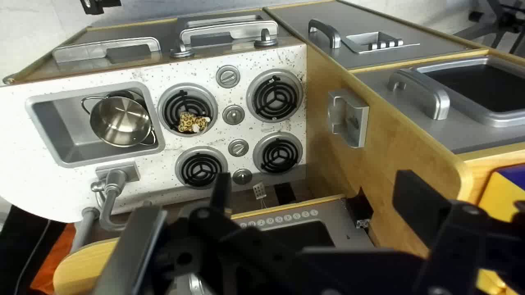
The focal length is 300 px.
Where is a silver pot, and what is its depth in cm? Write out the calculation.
Location: (119, 121)
Opposite edges: (90, 122), (149, 118)
Apparent span = sqrt((149 - 90)^2 + (122 - 118)^2) = 59 px
True span ≈ 13.0 cm
Distance = focal length * true span / apparent span = 300 * 13.0 / 59 = 66.1 cm
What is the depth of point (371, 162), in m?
0.421
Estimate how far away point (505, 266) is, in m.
0.116
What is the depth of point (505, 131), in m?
0.312
